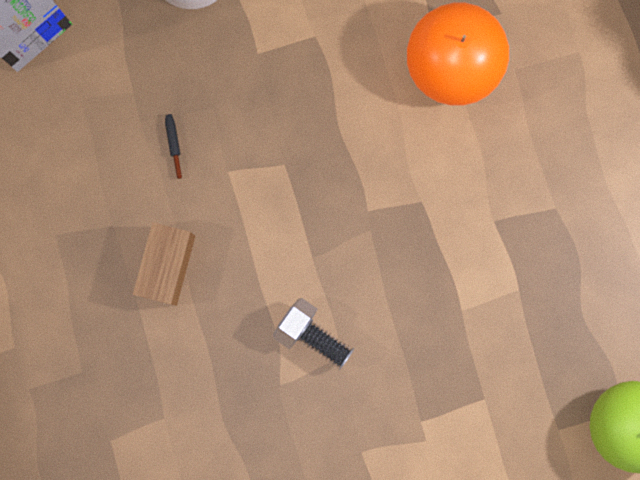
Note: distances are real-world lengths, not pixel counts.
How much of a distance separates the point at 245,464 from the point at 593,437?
24.9cm

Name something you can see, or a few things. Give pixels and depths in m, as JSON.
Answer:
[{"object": "bolt", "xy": [309, 333], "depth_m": 0.748}, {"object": "plug", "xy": [173, 143], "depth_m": 0.780}]

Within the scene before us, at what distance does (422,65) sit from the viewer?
0.734 metres

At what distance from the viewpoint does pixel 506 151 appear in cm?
78.1

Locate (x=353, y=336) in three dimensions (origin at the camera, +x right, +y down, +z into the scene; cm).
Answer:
(2.5, 7.1, 76.9)

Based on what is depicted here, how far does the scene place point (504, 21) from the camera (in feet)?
2.596

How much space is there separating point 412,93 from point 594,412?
26.8cm

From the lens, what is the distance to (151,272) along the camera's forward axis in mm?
750

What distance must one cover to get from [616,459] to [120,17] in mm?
486

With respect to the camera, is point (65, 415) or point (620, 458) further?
point (65, 415)

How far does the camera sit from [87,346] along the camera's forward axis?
30.43 inches

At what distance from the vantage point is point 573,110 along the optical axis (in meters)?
0.783

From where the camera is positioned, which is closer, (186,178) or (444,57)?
(444,57)

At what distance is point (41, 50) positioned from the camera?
2.610 feet

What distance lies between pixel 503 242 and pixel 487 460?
16.0 cm

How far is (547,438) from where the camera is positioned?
75.8 centimetres

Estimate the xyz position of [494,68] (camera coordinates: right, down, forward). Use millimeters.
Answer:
(122, -120, 730)
